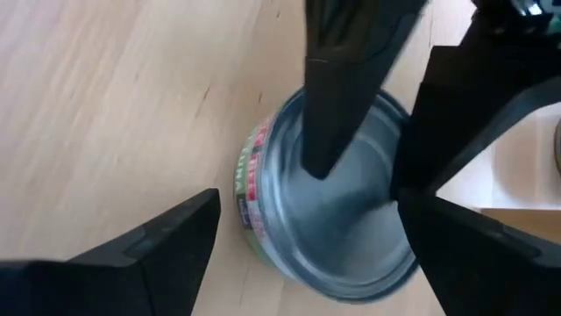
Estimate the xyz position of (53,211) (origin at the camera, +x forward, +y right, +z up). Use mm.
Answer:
(97, -77, -19)

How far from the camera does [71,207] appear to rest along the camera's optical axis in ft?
0.33

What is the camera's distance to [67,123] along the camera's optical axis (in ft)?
0.34

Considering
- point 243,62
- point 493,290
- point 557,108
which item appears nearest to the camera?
point 493,290

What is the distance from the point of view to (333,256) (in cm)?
10.3

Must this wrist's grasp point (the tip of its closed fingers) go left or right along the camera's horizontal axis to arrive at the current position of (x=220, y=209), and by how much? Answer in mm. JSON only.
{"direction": "left", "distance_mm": 35}

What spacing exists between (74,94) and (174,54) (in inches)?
1.62

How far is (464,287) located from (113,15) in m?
0.15

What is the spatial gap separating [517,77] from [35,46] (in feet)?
0.59

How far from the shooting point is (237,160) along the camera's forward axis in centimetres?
12.5

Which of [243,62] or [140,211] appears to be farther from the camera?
[243,62]

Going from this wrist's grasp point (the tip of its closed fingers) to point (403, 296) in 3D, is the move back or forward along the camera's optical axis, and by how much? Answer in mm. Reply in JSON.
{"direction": "forward", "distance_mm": 40}

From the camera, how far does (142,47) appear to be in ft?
0.38

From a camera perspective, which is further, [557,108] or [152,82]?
[557,108]

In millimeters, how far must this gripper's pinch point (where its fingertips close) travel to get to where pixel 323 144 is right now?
27

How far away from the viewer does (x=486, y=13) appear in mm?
111

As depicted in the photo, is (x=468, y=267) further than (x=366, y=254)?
No

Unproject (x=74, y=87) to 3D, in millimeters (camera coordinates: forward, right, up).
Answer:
(105, -76, 26)

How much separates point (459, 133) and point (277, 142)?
0.232ft

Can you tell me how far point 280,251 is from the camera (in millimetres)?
95

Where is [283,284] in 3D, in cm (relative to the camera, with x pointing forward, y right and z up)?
(12.5, 0.2, -5.6)

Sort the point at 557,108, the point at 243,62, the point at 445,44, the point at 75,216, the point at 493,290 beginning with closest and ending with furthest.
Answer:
the point at 493,290, the point at 75,216, the point at 243,62, the point at 445,44, the point at 557,108

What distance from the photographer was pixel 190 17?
0.417 ft

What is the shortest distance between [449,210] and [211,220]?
7.5cm

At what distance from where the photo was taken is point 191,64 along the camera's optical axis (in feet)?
0.41

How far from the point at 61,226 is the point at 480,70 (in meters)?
0.17

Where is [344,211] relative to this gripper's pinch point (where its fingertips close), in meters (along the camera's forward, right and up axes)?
(0.000, 0.014, -0.002)
